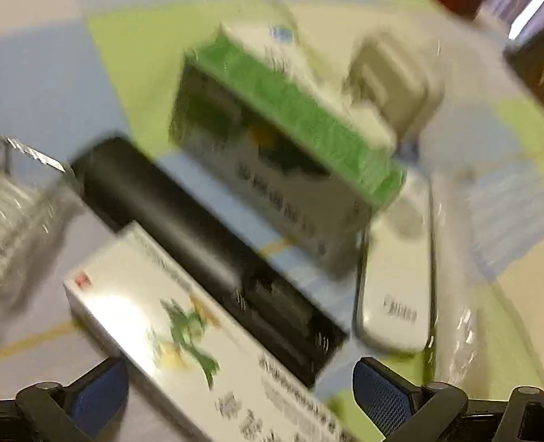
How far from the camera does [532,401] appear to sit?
72 millimetres

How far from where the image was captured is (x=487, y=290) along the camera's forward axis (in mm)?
234

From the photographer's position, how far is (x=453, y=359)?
176 millimetres

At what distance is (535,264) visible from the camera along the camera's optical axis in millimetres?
265

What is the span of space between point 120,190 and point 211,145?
0.051 m

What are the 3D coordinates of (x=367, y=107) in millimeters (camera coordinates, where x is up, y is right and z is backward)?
(70, 59, -247)

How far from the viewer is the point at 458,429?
2.91 inches

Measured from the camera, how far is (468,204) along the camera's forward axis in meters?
0.266

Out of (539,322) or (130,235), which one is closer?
(130,235)

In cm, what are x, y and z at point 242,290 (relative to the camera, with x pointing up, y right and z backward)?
(-2.8, -1.2, -16.6)

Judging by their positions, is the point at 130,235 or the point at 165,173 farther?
the point at 165,173

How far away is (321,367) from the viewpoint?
0.524 ft

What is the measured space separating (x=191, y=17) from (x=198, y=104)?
0.452 ft

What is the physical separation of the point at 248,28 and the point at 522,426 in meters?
0.259

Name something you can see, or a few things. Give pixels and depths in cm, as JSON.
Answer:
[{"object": "green carton", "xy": [287, 137], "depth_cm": 17.2}, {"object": "black bar", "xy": [193, 244], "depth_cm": 17.1}, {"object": "white medicine box", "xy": [203, 351], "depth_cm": 13.4}]

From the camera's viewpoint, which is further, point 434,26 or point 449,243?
point 434,26

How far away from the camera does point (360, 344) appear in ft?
0.607

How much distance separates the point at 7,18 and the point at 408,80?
0.273m
